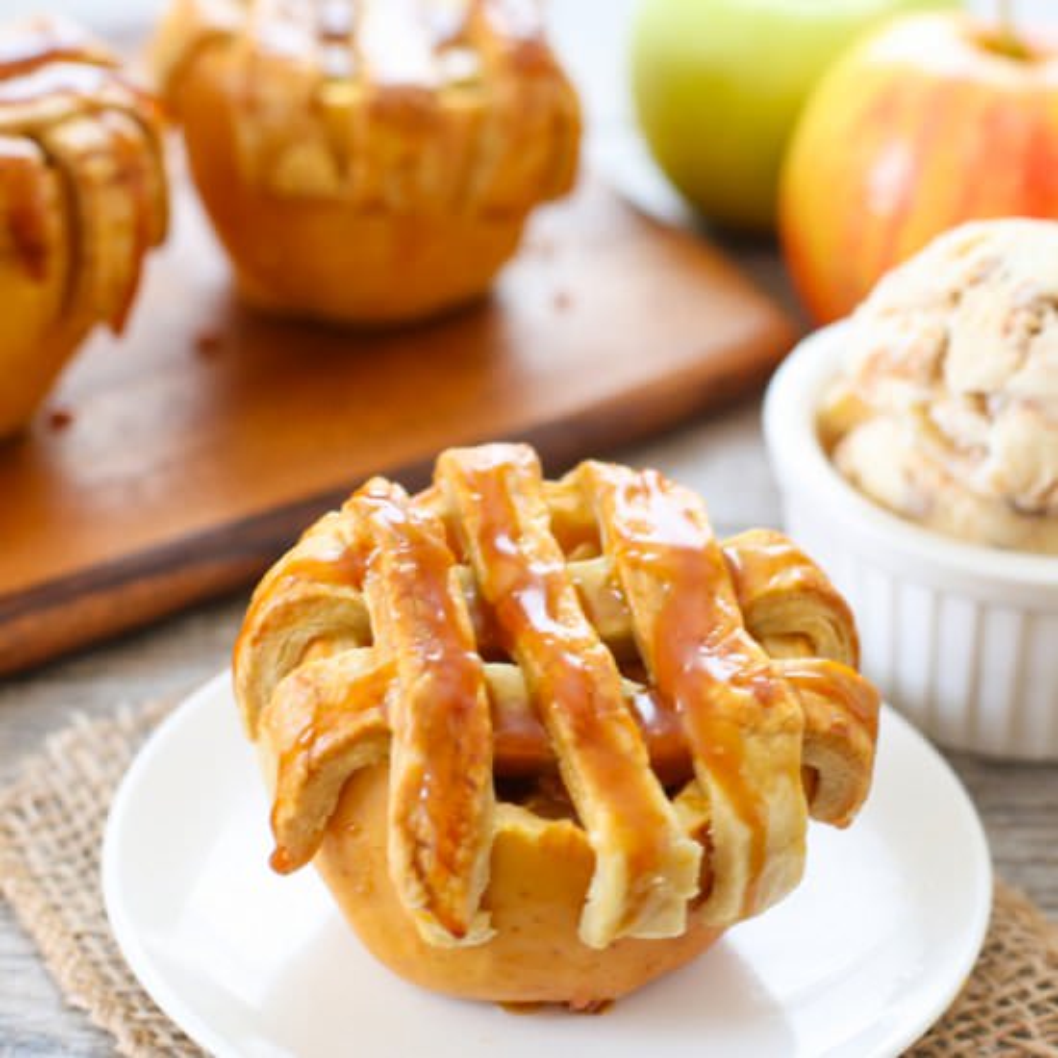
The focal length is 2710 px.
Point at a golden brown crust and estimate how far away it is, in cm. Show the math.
Location: (558, 693)
Edges: (241, 635), (870, 756)
Apparent size = sqrt((870 - 241)^2 + (756 - 635)^2) = 641 px
Physical size: about 9.2 cm
Depth = focal length * physical size / apparent size = 2710 * 9.2 / 641 = 38.9 cm
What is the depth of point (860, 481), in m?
0.48
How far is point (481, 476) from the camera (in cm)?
41.7
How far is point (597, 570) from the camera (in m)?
0.41
